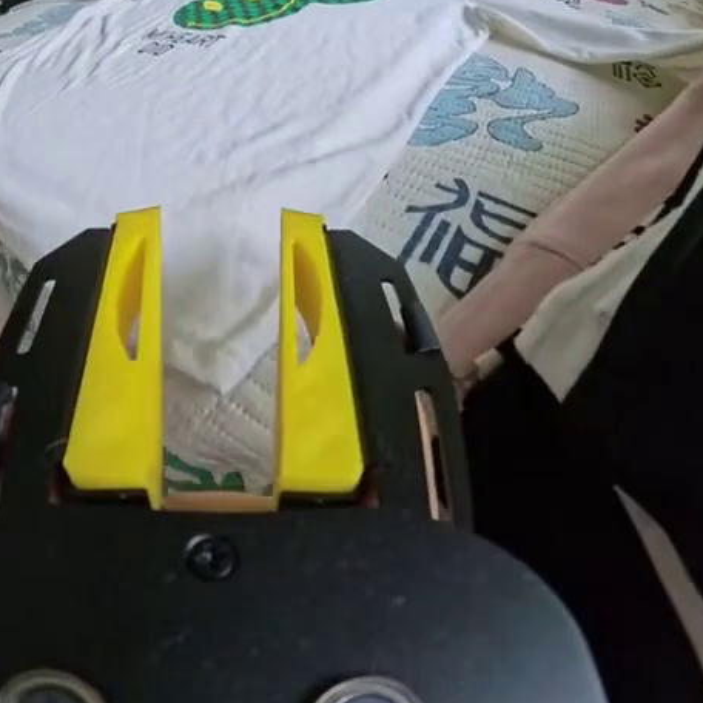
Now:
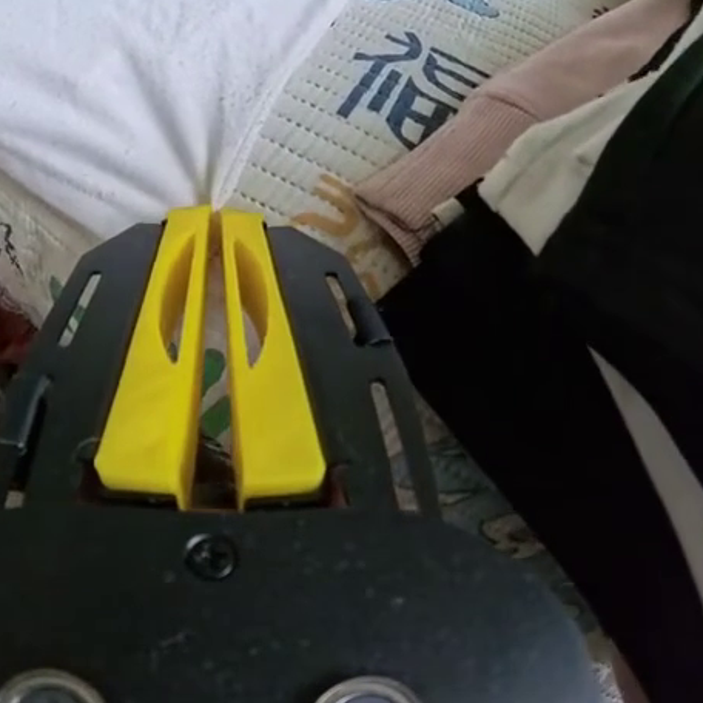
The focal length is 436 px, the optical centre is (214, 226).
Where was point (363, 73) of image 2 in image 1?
[414, 226]
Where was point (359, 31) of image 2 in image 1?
[411, 182]
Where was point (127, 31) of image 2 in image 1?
[204, 190]
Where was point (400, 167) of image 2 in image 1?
[448, 318]
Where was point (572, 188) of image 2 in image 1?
[592, 342]
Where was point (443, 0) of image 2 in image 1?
[489, 139]
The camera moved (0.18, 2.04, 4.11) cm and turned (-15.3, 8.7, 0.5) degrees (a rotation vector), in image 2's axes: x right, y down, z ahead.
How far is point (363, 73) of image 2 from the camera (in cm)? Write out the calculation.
Same point in image 1: (414, 226)
Lens distortion: too large to triangulate
Estimated depth ≈ 31.5 cm
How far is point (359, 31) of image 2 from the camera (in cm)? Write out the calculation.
Same point in image 1: (411, 182)
Lens distortion: too large to triangulate
Estimated depth ≈ 34.2 cm
